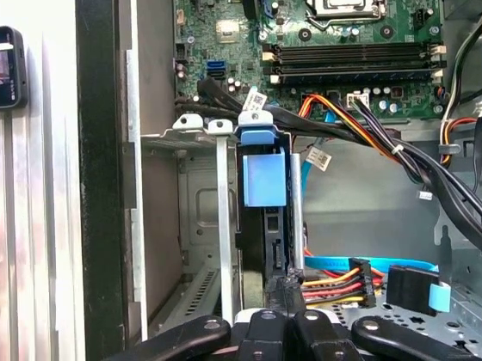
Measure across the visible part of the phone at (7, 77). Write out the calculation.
Real size ~ 7.9 cm
Edges: (7, 26), (7, 108)
Size in the image = 108 - 26 = 82 px
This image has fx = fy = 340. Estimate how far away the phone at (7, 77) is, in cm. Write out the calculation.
Distance = focal length * real size / size in the image = 340 * 7.9 / 82 = 32.8 cm
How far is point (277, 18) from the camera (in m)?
0.31
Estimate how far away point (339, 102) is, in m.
0.30
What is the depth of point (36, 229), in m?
0.33
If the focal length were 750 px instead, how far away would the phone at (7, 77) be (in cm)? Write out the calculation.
Distance = focal length * real size / size in the image = 750 * 7.9 / 82 = 72.3 cm
